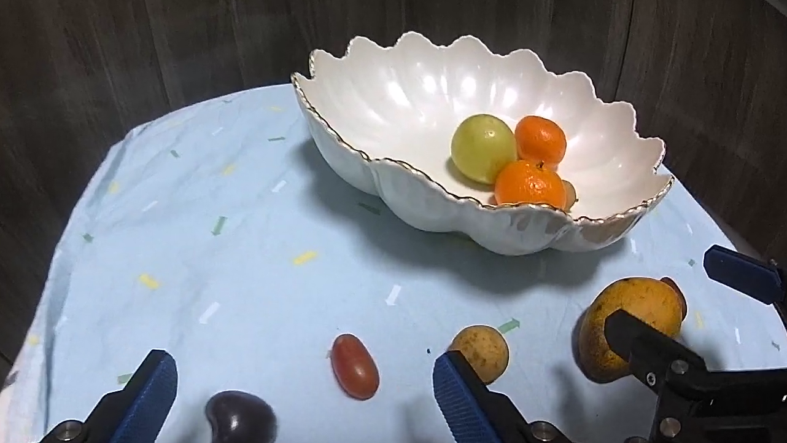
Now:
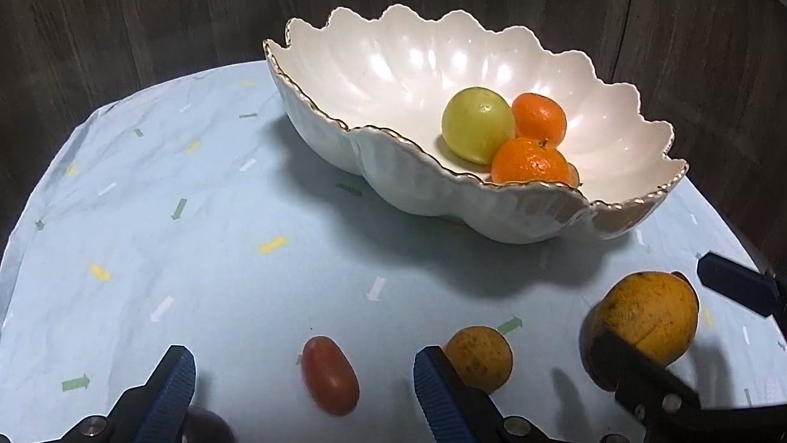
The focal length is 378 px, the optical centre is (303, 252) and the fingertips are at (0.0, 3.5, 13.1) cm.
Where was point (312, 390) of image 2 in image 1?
[339, 379]
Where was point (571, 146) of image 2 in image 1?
[570, 164]
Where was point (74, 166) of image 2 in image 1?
[115, 184]
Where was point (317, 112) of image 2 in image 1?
[342, 144]
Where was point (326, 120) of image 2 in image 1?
[350, 151]
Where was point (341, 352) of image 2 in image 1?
[364, 347]
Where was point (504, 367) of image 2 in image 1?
[501, 359]
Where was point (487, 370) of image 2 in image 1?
[485, 361]
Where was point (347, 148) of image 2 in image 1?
[368, 175]
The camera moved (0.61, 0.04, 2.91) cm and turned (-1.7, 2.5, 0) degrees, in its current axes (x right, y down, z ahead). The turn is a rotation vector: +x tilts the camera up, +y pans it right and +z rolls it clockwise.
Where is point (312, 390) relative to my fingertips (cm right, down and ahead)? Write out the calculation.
In image 1: (339, 379)
Lens distortion: small
With the camera's turn undone = (339, 379) rotated by (1.7, -2.5, 0) degrees = (322, 366)
Shift in y = 366 − 390 = -24 px
Pixels from centre = 366 − 252 = 114 px
Depth = (focal length × move down − pixels from centre × move ahead) / shift = (378 × 0.04 − 114 × 2.91) / (-24) = (15.12 − 331.74) / (-24) = -316.62 / (-24) = 13.2 cm
Right of the camera ≈ 0.3 cm
Down from the camera ≈ 5.1 cm
From the fingertips = (right, down, depth) − fingertips = (0.3, 5.1, 13.2) − (0.0, 3.5, 13.1) = (0.3, 1.6, 0.1) cm
Between the fingers? maybe
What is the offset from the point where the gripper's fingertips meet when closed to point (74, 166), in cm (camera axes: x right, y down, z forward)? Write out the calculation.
In image 1: (115, 184)
Lens distortion: too large to triangulate
Depth ≈ 24.5 cm
Right of the camera ≈ -17.5 cm
Down from the camera ≈ -6.6 cm
From the fingertips = (right, down, depth) − fingertips = (-17.5, -6.6, 24.5) − (0.0, 3.5, 13.1) = (-17.5, -10.1, 11.4) cm
Between the fingers? no
